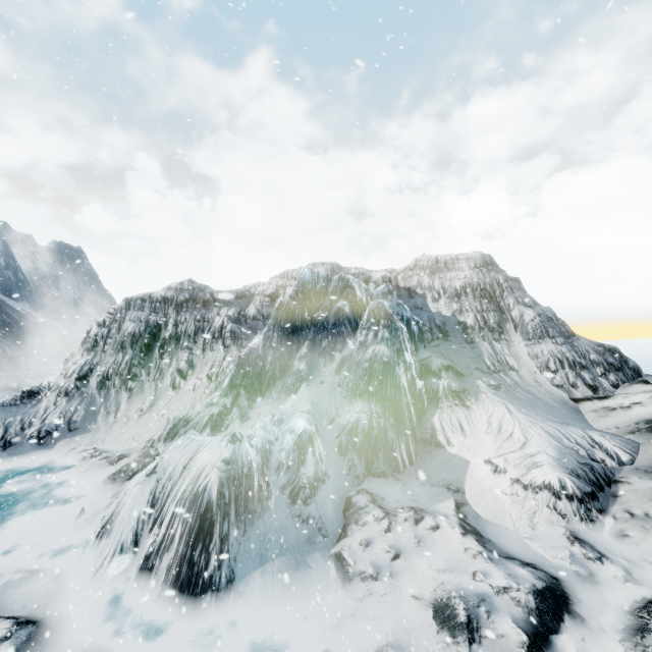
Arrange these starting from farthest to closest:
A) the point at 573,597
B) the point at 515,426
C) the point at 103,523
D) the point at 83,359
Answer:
the point at 83,359 > the point at 515,426 > the point at 103,523 > the point at 573,597

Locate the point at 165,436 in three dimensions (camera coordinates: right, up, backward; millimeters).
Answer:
(-4053, -2792, -8234)

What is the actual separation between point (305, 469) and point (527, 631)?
3745 millimetres

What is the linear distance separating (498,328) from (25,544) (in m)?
12.8

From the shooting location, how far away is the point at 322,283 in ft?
40.1

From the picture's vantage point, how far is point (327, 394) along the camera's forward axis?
8.52 metres

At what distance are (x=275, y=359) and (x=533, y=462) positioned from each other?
266 inches

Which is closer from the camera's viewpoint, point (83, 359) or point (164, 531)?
point (164, 531)

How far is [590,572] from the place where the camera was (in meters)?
4.36

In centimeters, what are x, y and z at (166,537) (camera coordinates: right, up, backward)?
(-239, -317, -488)

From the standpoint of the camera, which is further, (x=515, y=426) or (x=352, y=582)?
(x=515, y=426)

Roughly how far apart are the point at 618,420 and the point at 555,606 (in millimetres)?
6066

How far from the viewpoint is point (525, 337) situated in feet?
34.9

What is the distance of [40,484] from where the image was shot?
779cm

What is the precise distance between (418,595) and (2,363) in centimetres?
3248

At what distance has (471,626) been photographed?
11.6ft

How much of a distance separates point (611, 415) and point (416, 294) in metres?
7.15

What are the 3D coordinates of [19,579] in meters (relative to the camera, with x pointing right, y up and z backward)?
(-4.46, -3.69, -4.75)

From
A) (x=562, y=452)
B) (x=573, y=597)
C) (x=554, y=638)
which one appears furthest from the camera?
(x=562, y=452)

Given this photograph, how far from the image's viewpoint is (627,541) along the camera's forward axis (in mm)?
4887

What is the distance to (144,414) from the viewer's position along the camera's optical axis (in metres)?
10.8

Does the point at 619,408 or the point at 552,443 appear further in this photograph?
the point at 619,408

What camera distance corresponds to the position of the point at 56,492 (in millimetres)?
7379
